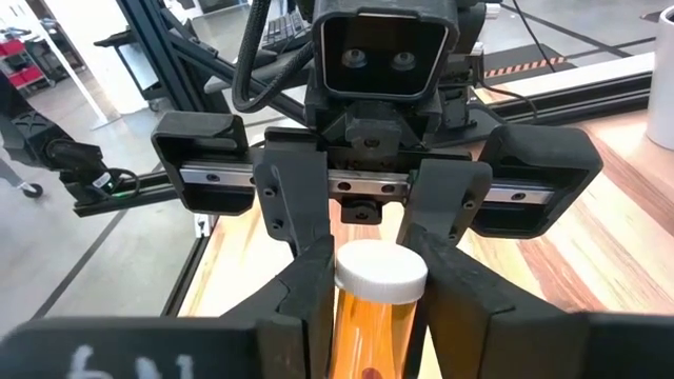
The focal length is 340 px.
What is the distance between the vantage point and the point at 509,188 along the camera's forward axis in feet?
0.51

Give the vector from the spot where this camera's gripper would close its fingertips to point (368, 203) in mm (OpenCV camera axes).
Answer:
(2, -12, 54)

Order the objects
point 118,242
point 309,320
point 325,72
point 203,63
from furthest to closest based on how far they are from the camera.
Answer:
point 118,242 > point 203,63 > point 325,72 > point 309,320

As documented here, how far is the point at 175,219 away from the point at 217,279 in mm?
1904

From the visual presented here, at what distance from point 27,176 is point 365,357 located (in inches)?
165.08

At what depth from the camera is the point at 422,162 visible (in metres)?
0.13

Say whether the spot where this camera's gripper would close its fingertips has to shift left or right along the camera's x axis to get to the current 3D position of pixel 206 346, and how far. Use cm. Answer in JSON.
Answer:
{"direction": "left", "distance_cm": 2.4}

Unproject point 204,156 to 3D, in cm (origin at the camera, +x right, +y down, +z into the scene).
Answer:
(-6.2, -1.6, 15.3)

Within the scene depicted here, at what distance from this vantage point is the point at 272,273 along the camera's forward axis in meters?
0.39

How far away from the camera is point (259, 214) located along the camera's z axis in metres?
0.48

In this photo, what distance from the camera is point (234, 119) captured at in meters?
0.14

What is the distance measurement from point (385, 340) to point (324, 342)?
0.054 feet

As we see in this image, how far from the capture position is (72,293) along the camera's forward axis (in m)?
1.74

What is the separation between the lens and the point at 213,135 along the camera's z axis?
0.448 feet

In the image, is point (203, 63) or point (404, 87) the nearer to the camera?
point (404, 87)

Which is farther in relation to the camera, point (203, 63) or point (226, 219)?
point (226, 219)

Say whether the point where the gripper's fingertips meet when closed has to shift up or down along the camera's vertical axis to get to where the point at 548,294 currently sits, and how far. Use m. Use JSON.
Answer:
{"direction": "down", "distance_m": 0.071}

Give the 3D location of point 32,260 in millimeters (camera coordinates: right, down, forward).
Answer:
(-1888, 425, 2054)

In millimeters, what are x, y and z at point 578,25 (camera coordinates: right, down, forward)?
(2138, -1489, 3029)

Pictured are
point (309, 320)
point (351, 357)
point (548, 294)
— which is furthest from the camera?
point (548, 294)

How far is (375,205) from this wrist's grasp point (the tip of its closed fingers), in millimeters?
57

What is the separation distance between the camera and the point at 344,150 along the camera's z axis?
148mm

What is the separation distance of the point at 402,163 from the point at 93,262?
2.31 meters

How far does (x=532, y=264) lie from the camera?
1.051ft

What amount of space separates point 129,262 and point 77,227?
0.75 metres

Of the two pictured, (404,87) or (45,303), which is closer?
(404,87)

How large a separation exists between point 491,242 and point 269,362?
35.0 centimetres
